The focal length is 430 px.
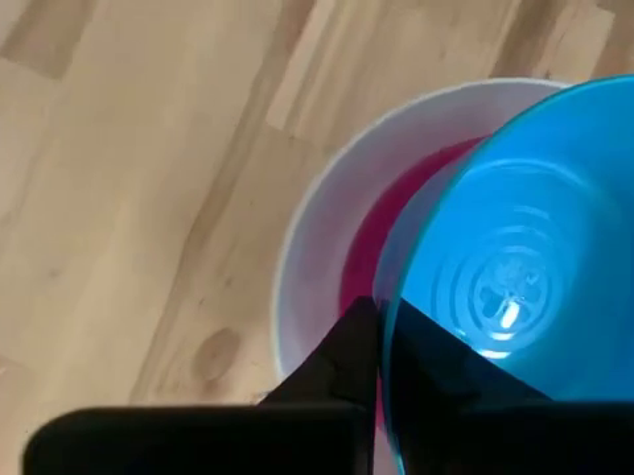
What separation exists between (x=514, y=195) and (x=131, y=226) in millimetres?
165

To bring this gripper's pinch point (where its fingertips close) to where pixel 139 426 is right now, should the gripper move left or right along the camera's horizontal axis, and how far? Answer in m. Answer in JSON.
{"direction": "left", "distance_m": 0.030}

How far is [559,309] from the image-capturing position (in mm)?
137

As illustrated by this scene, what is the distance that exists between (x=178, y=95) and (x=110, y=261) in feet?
0.277

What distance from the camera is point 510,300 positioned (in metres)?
0.136

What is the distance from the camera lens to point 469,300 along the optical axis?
135 mm

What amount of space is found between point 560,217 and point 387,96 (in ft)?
0.333

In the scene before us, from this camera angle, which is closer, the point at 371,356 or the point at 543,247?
the point at 371,356

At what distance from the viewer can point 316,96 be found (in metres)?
0.203

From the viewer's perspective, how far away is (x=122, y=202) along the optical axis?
20.4cm

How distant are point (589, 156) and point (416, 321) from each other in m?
0.082

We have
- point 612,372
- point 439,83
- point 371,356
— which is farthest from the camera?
point 439,83

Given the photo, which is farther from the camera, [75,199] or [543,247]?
[75,199]

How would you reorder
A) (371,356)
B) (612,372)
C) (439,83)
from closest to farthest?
(371,356) < (612,372) < (439,83)

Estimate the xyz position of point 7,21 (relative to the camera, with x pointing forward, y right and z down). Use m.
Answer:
(0.209, -0.147, -0.102)

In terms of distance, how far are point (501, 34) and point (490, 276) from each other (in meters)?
0.133

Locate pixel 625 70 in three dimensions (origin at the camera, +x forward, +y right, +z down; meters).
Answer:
(0.199, 0.149, -0.081)

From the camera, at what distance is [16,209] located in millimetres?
206

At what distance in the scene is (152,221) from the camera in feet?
0.668

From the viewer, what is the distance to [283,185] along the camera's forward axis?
202mm

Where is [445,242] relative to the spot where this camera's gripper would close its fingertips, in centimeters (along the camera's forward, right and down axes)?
(2.2, 2.4, -1.7)

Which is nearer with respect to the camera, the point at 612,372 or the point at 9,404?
the point at 612,372

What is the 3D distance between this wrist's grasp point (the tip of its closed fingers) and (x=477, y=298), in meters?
0.045

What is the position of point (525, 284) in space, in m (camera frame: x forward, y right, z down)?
(0.136, 0.068, 0.015)

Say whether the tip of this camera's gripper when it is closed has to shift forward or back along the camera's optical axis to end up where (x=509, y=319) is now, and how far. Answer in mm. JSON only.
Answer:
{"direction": "forward", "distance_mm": 28}

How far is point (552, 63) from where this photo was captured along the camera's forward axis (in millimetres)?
200

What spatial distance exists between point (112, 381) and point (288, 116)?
148mm
